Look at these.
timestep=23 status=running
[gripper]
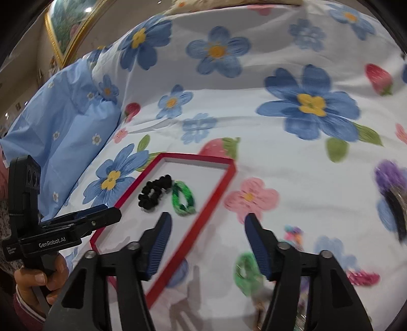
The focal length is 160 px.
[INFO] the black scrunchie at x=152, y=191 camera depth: 31.2 centimeters.
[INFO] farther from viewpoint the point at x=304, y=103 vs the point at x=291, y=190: The point at x=304, y=103.
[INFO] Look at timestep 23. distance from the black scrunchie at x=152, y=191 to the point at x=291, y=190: 26.0 centimeters.
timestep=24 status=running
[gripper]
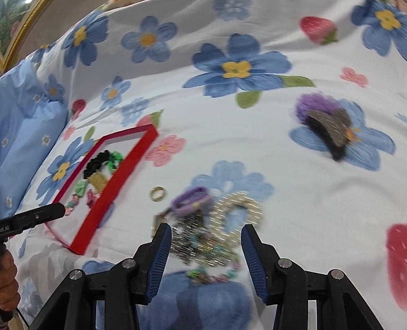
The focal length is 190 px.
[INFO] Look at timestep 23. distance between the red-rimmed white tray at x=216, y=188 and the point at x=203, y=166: 9.9 centimeters.
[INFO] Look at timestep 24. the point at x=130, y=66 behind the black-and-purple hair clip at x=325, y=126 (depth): 31.7 centimeters.
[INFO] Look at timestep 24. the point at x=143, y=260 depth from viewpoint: 7.7 centimeters.
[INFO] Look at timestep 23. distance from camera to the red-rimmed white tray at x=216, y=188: 23.4 centimeters.
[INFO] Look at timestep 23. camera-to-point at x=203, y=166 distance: 32.3 centimeters.
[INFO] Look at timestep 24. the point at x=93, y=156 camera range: 44.0 centimeters.
